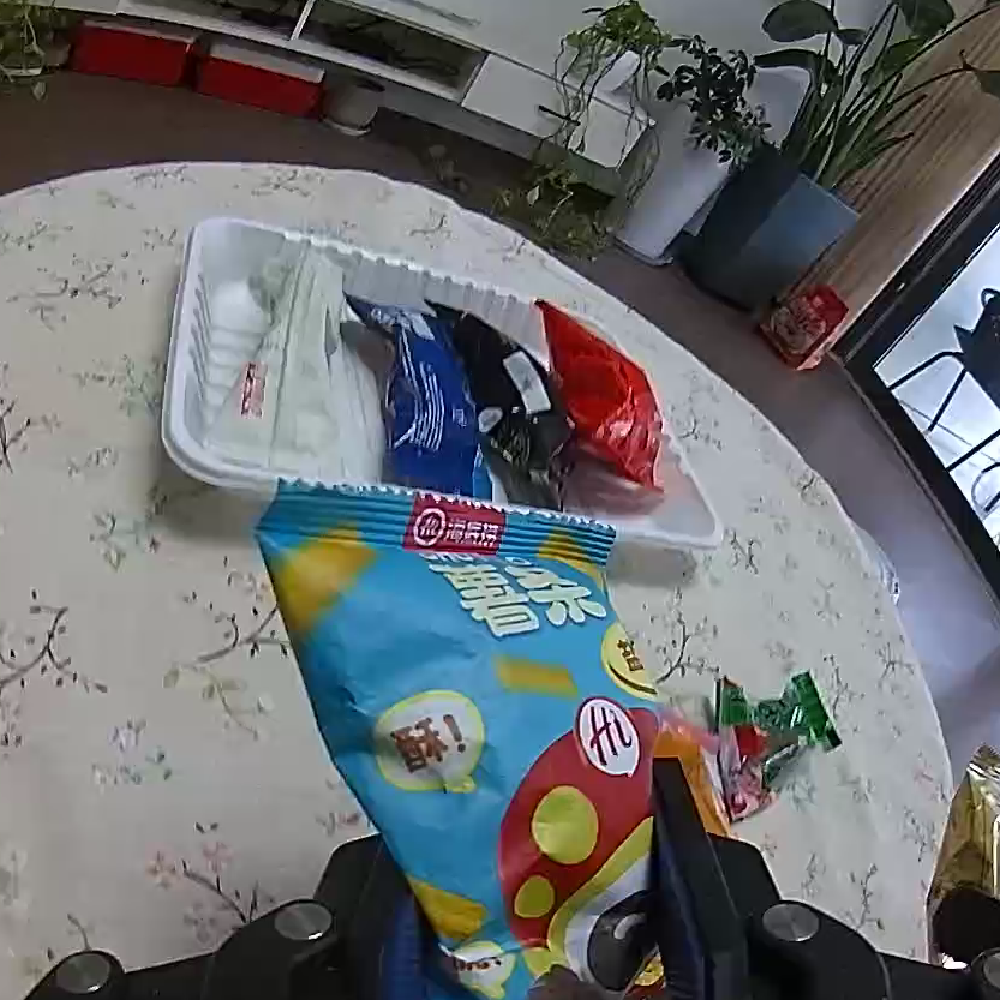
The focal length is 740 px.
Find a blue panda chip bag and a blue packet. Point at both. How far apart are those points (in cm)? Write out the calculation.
Blue panda chip bag: at (484, 698), depth: about 10.1 cm
Blue packet: at (431, 406), depth: about 35.6 cm
Difference across the image: about 11.7 cm
Depth difference = 35.6 - 10.1 = 25.5 cm
Total distance = sqrt(difference across the image^2 + depth difference^2) = sqrt(11.7^2 + 25.5^2) = 28.1 cm
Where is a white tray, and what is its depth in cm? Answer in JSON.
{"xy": [223, 249], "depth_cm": 37.2}
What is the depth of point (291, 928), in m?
0.078
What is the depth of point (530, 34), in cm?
180.6
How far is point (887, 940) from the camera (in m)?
0.341
